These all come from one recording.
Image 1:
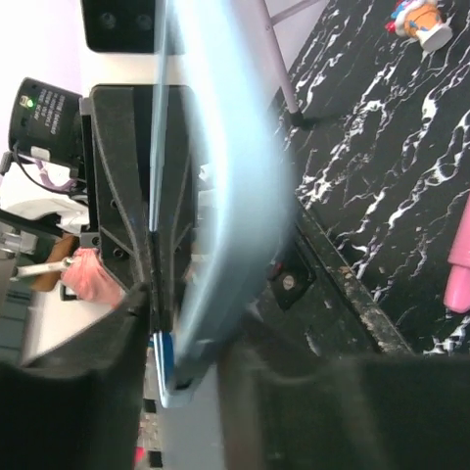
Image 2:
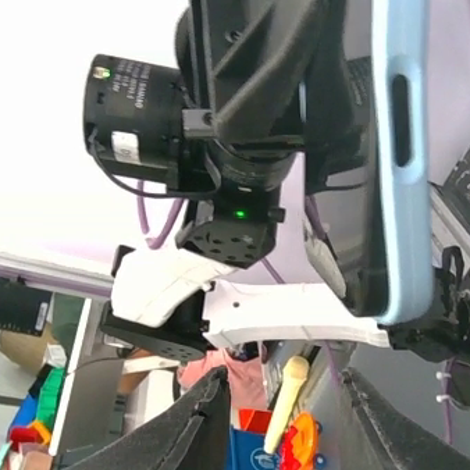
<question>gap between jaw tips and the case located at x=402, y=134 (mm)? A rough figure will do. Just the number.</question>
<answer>71</answer>
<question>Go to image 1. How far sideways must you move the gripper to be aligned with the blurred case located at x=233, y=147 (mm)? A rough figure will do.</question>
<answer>9 to the right</answer>
